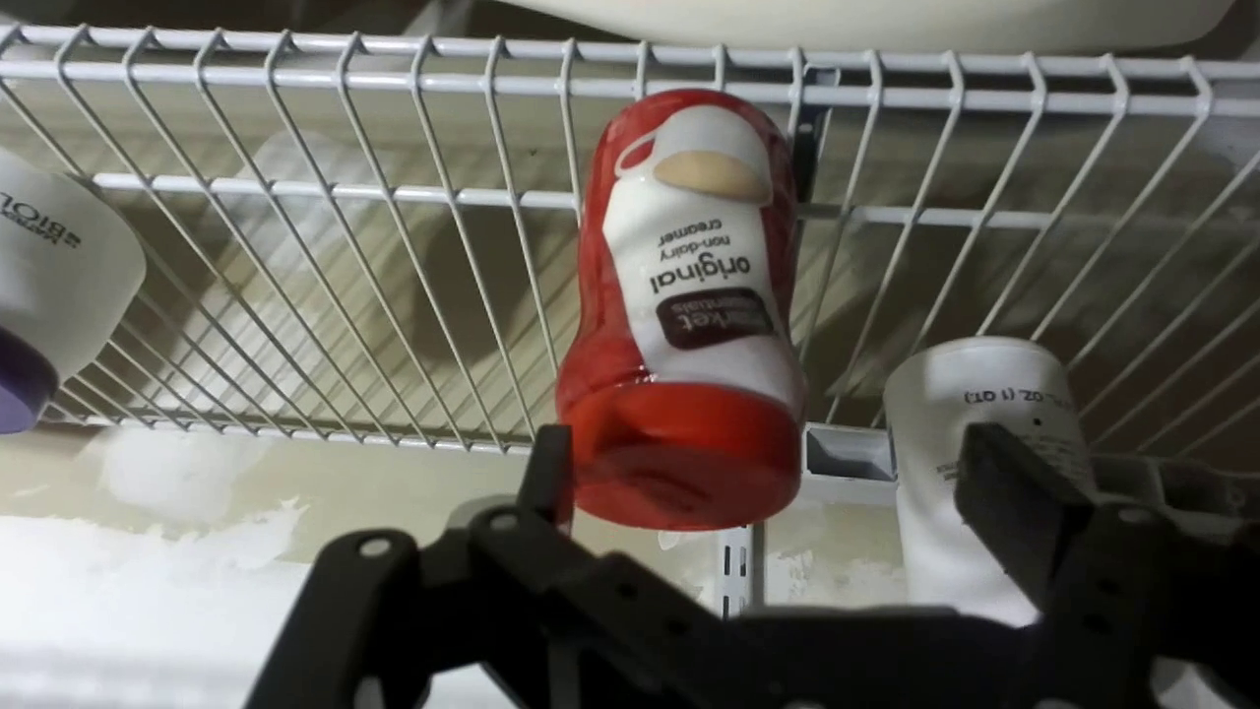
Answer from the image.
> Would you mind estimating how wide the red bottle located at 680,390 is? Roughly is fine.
6cm
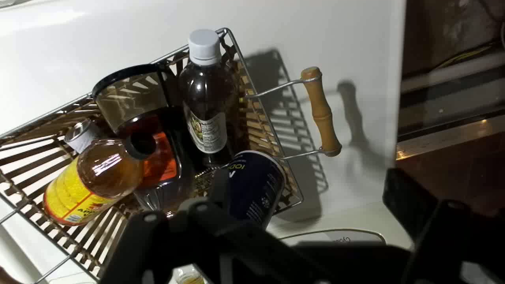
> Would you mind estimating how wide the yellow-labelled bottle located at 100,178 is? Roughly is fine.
7cm
